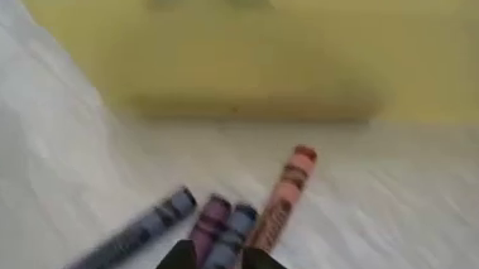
**Question:** Does the straight-line distance between the gripper's fingertips and the blue crayon near (235, 227) exceed 2 cm? Format: JSON
**Answer:** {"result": true}

**Question:** Is the straight-line distance between the gripper's fingertips and the purple crayon near (210, 227) at most 2.7 cm? Format: JSON
**Answer:** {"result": false}

